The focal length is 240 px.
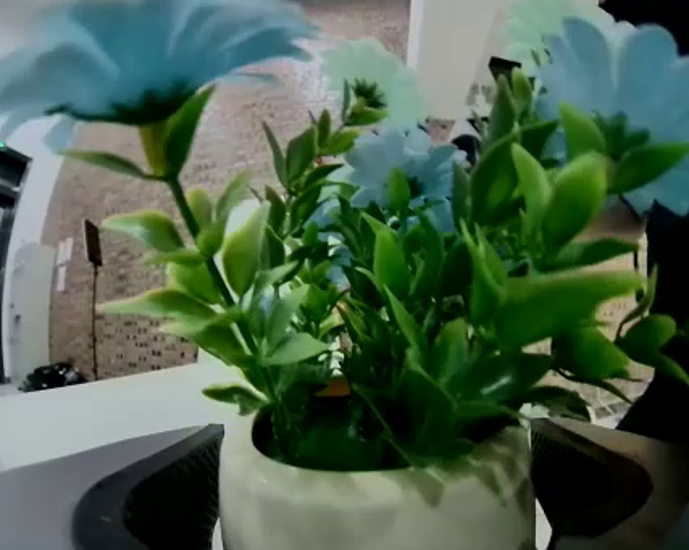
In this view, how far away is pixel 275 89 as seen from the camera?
209.5cm

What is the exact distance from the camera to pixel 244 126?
2.043m

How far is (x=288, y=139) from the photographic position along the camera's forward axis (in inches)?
75.94

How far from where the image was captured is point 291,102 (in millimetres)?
2023

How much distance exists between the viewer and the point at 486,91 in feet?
5.609

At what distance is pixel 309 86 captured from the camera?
2.041 metres

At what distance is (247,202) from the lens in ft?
5.866

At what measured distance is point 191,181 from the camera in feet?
6.609

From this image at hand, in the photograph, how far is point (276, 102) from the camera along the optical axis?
2.049m
